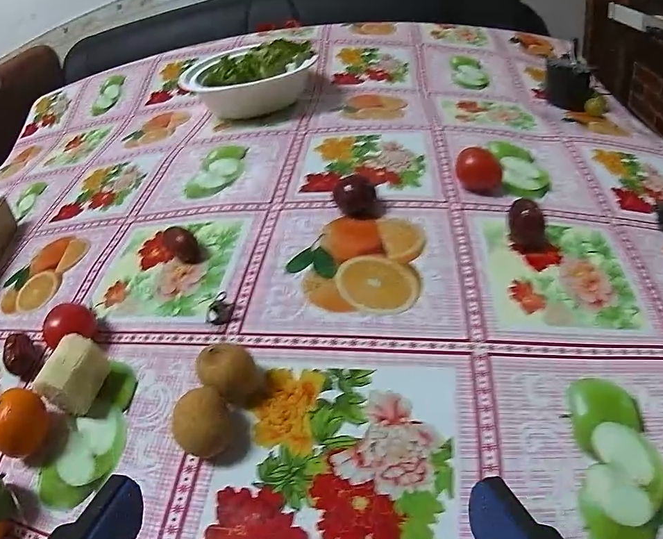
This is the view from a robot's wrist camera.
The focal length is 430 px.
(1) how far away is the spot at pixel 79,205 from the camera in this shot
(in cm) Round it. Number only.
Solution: 36
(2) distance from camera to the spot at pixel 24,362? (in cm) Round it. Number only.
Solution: 20
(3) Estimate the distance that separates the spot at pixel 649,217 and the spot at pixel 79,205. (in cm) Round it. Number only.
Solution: 49
